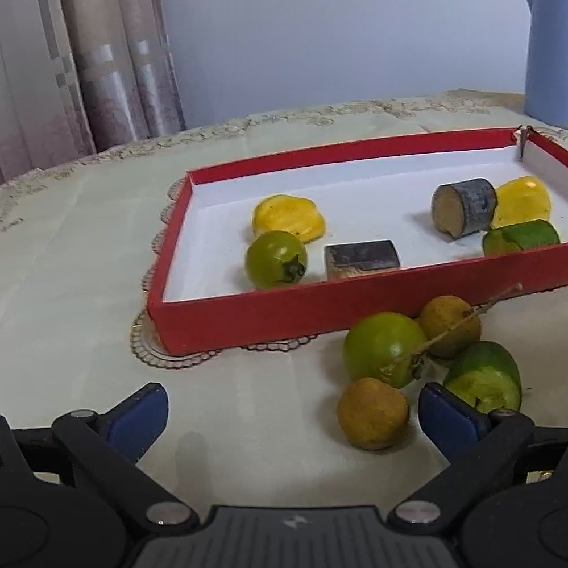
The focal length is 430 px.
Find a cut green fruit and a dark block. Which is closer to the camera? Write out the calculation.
Cut green fruit: at (485, 378), depth ~ 14.2 cm
Dark block: at (362, 261), depth ~ 20.1 cm
Comparison: 14.2 < 20.1
Closer to the camera: cut green fruit
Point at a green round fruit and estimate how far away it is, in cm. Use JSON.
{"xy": [277, 258], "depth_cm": 22.3}
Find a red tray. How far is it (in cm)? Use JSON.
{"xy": [400, 294], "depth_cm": 19.7}
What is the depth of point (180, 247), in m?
0.275
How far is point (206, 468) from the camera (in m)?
0.156
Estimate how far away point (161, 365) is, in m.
0.209
